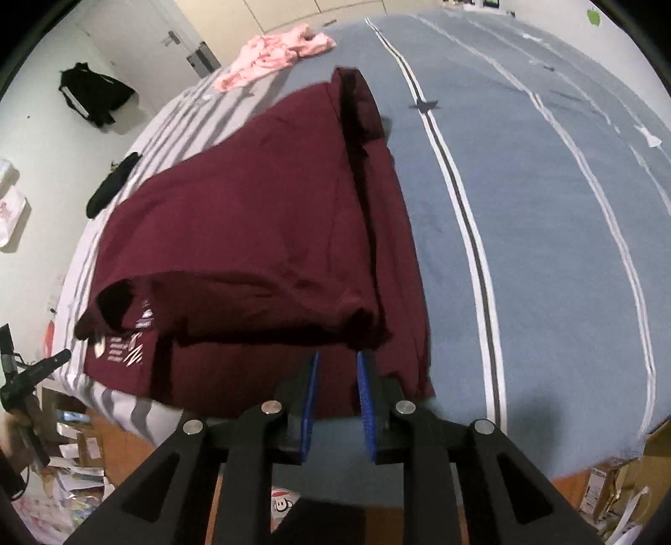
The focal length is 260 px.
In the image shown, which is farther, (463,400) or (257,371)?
(257,371)

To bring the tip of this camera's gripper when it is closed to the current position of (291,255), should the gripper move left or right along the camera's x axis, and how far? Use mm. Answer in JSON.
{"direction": "left", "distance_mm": 34}

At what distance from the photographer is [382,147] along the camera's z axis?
0.695ft

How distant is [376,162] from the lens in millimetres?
206

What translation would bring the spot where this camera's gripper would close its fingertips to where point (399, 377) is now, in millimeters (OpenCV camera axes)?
(35, 13, 12)

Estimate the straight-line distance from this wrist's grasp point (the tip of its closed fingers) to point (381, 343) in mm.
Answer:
35

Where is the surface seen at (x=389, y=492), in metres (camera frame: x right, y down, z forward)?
(0.033, 0.123, 0.121)

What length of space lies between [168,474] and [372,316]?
0.130m

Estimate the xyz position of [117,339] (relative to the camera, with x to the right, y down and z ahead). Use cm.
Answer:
(-25.4, 5.6, 21.6)

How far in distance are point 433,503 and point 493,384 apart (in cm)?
11.4

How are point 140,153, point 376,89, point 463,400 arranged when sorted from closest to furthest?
point 463,400 < point 376,89 < point 140,153

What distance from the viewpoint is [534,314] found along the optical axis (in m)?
0.132

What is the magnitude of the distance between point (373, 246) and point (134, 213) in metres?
0.373

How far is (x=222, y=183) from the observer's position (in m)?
0.248

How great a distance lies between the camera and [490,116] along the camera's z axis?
0.203 meters

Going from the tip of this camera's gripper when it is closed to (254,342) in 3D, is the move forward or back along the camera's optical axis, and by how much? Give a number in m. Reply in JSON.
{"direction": "forward", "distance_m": 0.040}

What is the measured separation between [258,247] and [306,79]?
0.401 meters

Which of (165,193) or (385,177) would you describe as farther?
(165,193)

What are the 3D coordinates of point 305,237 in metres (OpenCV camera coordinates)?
(-0.023, -0.040, 0.186)

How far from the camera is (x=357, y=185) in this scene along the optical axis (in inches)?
7.82

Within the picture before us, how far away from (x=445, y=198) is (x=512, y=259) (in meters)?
0.073

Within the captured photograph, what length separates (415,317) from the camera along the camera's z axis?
15.2 centimetres

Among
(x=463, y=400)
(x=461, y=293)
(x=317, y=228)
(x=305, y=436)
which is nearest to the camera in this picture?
(x=305, y=436)

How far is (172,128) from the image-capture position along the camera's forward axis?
569 millimetres

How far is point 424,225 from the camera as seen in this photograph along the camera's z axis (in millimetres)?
183

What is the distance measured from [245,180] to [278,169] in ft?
0.129

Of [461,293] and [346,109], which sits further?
[346,109]
